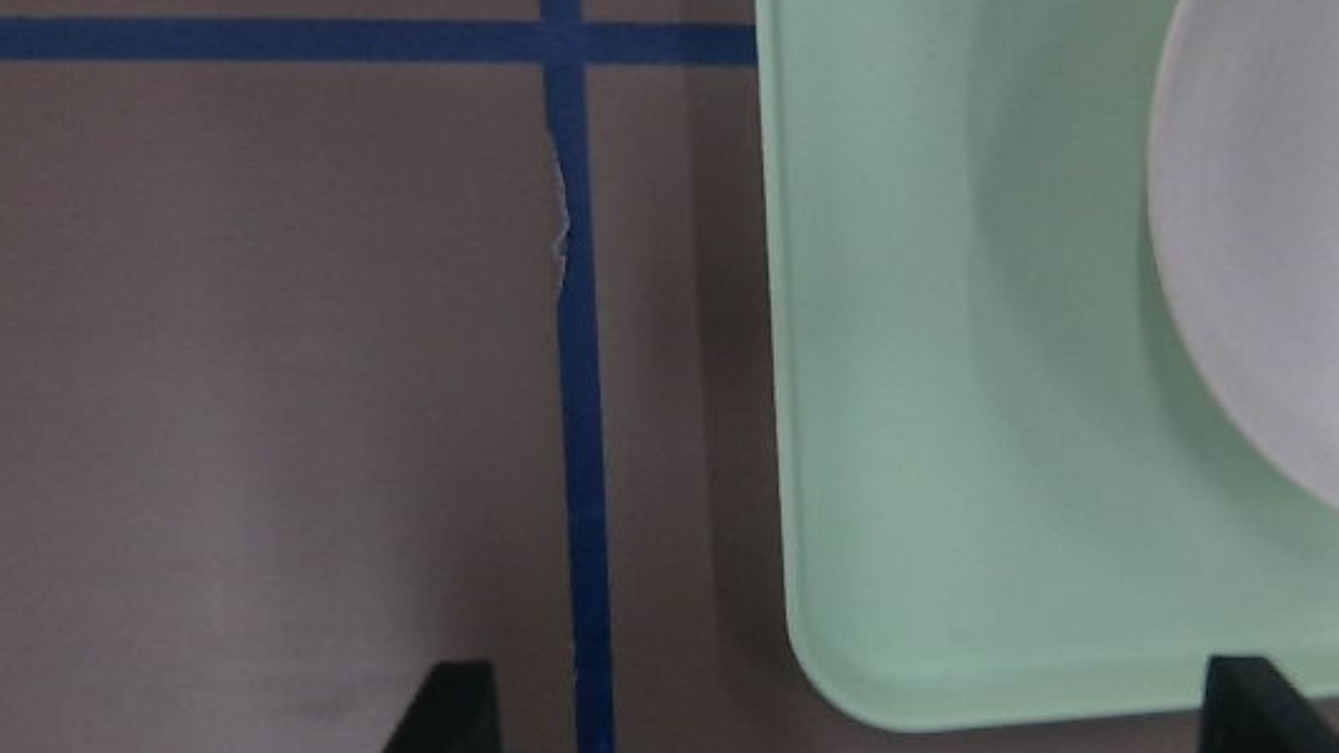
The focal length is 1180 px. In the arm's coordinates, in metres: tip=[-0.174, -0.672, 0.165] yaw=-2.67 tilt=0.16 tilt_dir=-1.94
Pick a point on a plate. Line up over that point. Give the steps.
Plate: at (1307, 131)
Where the gripper would land: (754, 498)
Gap right in the picture ≈ 0.138 m
Gap up in the picture ≈ 0.091 m
Picture right, in the arm's axes = (cos(yaw), sin(yaw)) = (cos(-2.67), sin(-2.67)) = (-0.891, -0.454)
Picture up, in the arm's axes = (-sin(yaw), cos(yaw)) = (0.454, -0.891)
Move = gap right × picture right + gap up × picture up = 0.138 × (-0.891, -0.454) + 0.091 × (0.454, -0.891) = (-0.082, -0.144) m
Goal = tip + move = (-0.174, -0.672) + (-0.082, -0.144) = (-0.256, -0.816) m
Distance to move = √((-0.082)² + (-0.144)²) = 0.166 m
Already lined up (within 0.02 m)? 0.166 ≥ 0.02, so no
